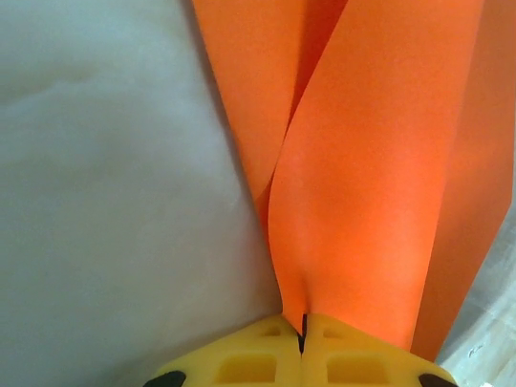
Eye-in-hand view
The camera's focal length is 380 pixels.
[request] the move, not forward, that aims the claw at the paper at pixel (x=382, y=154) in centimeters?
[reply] right 1.9 centimeters; up 4.2 centimeters
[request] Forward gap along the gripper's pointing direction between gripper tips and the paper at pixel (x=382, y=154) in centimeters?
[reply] 1.5 centimeters
